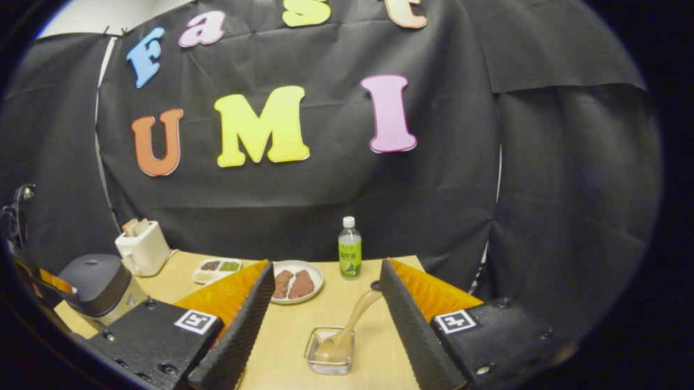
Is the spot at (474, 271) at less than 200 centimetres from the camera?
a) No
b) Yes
b) Yes
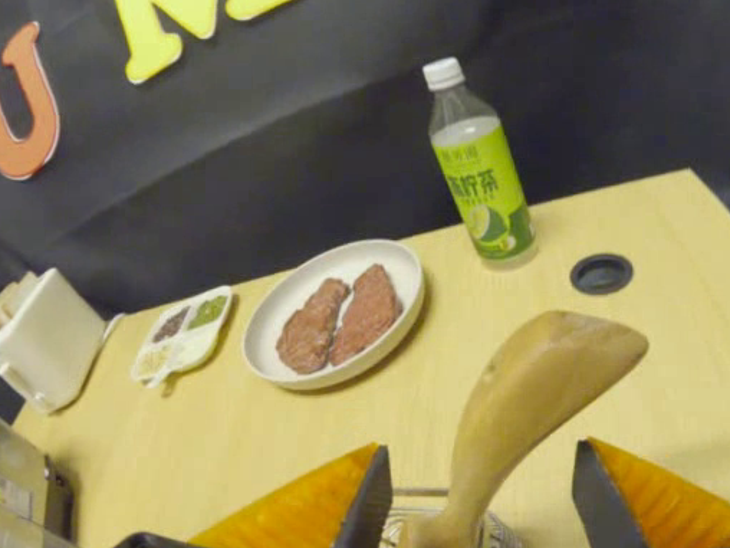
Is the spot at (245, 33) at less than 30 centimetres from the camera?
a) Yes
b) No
b) No
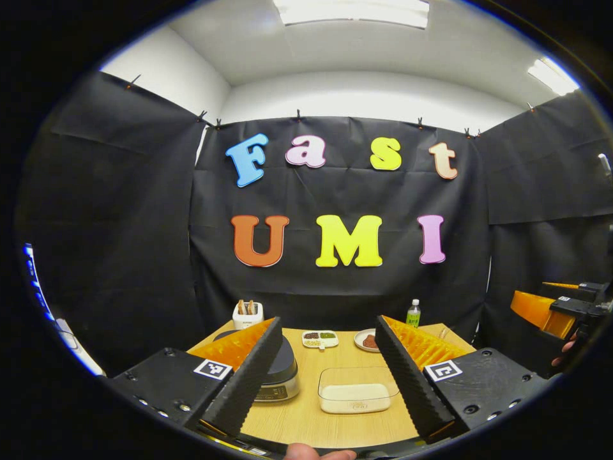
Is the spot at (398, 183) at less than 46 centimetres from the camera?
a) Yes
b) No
b) No
